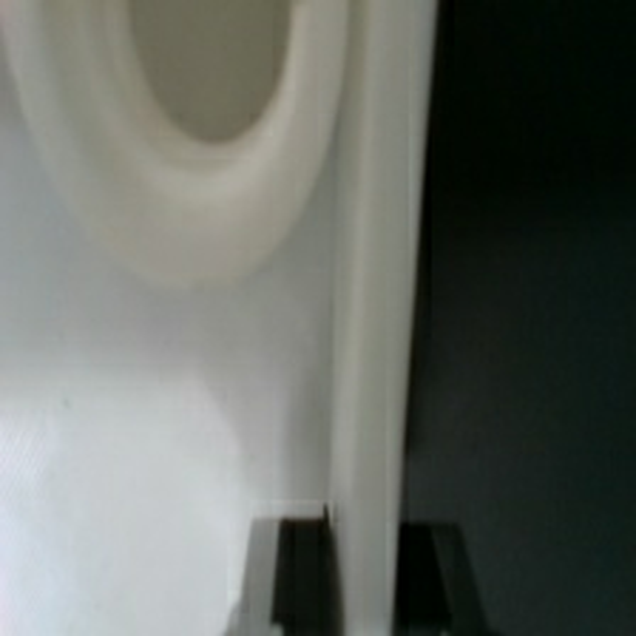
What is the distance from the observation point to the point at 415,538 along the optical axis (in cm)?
7.3
